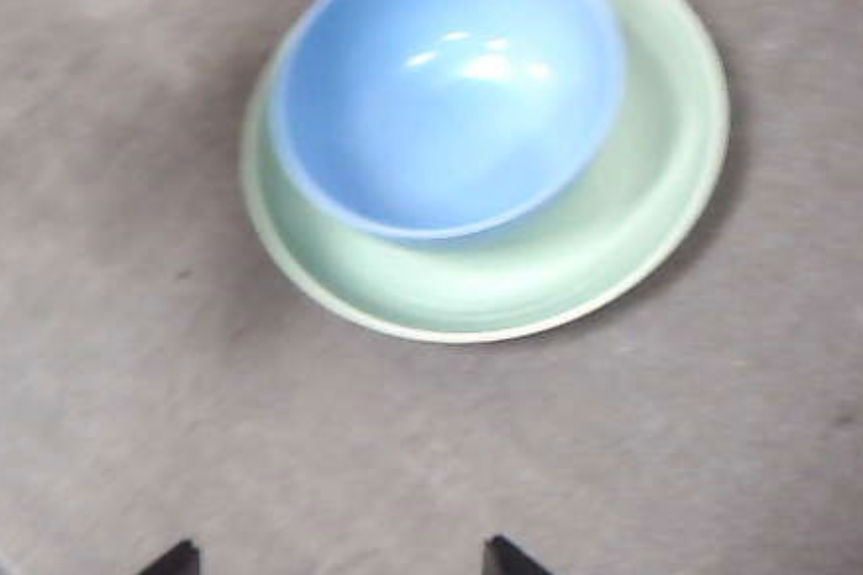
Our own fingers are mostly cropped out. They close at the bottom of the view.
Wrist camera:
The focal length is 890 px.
how much to move the arm left or right and up or down so it lines up with the blue bowl @ column 446, row 91
Right: 5.0 centimetres; up: 3.8 centimetres.
Would you say the green plate @ column 521, row 280 is left or right of the gripper?
Right.
if the hand moves 60 centimetres straight ahead, does it still fall short of the green plate @ column 521, row 280
No.
What is the forward (approach-axis) distance from the jaw tips to the blue bowl @ column 446, row 91?
About 31.7 centimetres.
